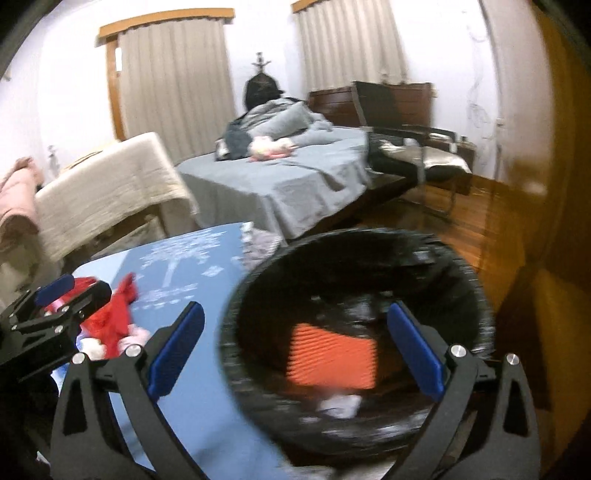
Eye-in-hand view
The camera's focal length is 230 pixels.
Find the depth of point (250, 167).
About 1202 mm.
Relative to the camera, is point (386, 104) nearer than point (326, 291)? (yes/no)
No.
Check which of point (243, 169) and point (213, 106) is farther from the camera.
Probably point (213, 106).
